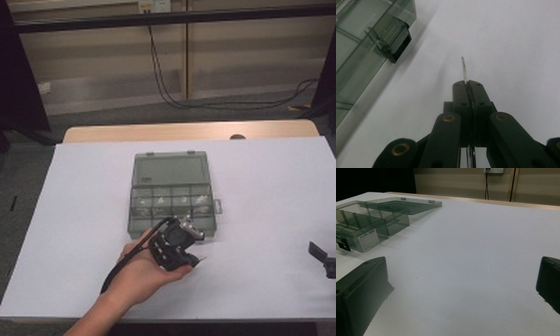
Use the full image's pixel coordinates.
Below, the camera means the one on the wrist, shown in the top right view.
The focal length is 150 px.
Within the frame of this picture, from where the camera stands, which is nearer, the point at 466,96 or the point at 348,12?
the point at 466,96

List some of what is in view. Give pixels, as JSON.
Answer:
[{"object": "thin clear strip", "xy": [464, 70]}]

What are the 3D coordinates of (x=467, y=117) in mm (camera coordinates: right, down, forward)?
(10, 18, 80)

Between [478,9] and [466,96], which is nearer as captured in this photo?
[466,96]

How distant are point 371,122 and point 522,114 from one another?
0.13 m

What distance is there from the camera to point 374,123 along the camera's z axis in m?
0.12

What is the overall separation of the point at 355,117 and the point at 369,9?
0.320 feet

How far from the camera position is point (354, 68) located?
0.09 metres

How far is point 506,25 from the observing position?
0.16 meters

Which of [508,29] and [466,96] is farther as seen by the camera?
[508,29]

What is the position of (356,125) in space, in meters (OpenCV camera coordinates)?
(-0.073, 0.033, 0.122)

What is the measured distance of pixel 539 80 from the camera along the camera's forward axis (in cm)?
14.8

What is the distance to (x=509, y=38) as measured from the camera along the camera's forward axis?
153 millimetres

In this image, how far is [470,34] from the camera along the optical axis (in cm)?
14.9

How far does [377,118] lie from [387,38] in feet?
0.21

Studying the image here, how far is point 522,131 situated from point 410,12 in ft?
0.39

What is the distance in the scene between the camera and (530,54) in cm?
15.2

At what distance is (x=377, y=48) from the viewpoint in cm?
10.3
